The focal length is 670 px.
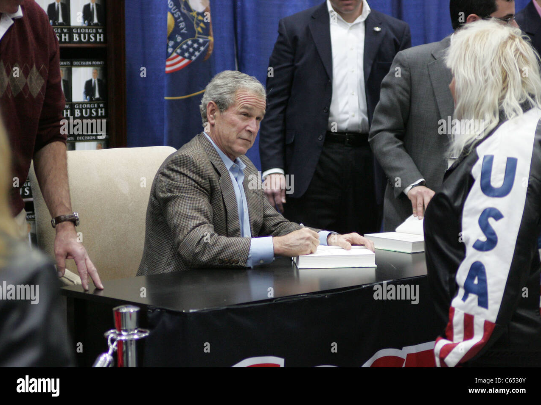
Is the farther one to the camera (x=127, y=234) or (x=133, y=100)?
(x=133, y=100)

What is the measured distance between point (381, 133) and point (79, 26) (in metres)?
1.73

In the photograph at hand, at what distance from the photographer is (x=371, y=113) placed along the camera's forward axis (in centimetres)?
322

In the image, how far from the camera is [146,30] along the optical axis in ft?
12.1

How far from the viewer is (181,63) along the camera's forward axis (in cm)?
362

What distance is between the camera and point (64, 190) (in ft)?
7.21

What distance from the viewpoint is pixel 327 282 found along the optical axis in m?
1.96

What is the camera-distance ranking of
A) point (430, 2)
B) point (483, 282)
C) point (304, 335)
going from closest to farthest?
point (483, 282) → point (304, 335) → point (430, 2)

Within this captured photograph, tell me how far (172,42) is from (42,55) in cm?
145

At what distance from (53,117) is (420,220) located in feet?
4.61

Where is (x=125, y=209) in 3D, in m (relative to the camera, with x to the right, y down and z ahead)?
(-0.60, 0.03, 2.73)

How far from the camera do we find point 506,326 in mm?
1503

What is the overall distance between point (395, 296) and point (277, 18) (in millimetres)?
2294

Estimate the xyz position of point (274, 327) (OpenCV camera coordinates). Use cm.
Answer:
(1, 33, 177)

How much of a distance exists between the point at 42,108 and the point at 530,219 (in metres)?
1.61

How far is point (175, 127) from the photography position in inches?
145

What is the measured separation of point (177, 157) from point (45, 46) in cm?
57

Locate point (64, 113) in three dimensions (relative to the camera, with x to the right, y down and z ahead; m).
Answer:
(-1.08, -0.47, 3.50)

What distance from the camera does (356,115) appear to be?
3.22m

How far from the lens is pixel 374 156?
3158mm

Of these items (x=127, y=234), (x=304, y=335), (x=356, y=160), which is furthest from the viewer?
(x=356, y=160)

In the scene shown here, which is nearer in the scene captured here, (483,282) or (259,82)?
(483,282)

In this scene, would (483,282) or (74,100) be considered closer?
(483,282)
